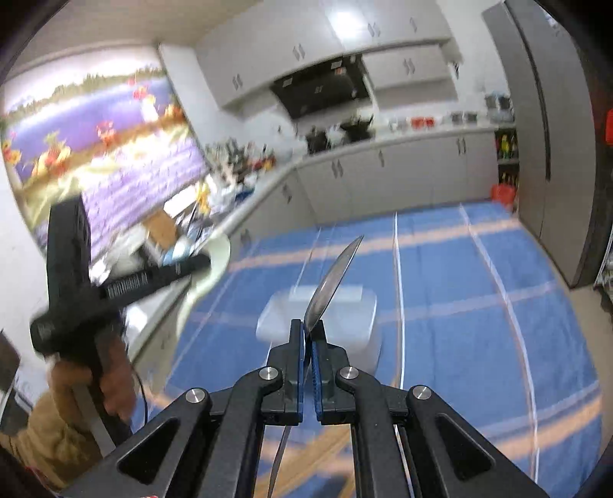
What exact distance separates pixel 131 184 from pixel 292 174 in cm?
140.9

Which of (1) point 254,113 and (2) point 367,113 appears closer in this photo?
(2) point 367,113

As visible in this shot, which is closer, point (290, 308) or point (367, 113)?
point (290, 308)

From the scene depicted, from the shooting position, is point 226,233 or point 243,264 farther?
point 226,233

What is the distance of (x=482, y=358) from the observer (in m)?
0.23

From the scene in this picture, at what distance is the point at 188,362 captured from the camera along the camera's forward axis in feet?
1.39

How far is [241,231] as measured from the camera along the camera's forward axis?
1.31m

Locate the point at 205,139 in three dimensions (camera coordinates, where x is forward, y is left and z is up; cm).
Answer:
(181.0, 89.6, 115.4)

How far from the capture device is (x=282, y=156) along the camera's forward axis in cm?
250.5

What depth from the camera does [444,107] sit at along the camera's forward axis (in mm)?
1736

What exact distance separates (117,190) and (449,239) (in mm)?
1612

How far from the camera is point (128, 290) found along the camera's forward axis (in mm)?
138

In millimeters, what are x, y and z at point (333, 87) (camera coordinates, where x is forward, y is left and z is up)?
(1809, -299, 1743)

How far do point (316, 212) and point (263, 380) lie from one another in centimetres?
240.1

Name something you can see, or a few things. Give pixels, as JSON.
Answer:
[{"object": "metal spoon", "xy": [333, 282]}]

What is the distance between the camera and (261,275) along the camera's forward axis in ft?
1.96

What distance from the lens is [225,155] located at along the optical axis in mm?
2069

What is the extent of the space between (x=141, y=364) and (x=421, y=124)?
2.77 meters
